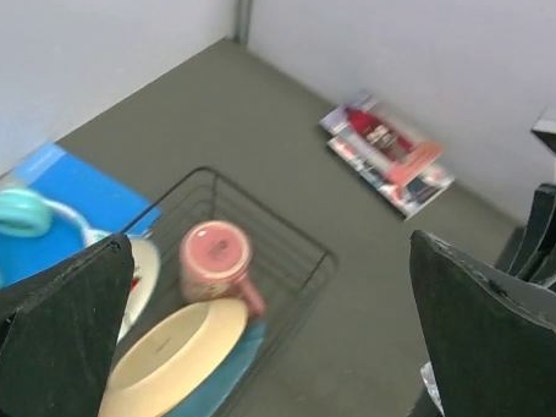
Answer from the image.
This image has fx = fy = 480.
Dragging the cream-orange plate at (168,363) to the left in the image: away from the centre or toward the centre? away from the centre
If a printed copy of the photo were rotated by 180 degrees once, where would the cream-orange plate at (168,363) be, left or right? right
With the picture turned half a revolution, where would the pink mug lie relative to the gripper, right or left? right
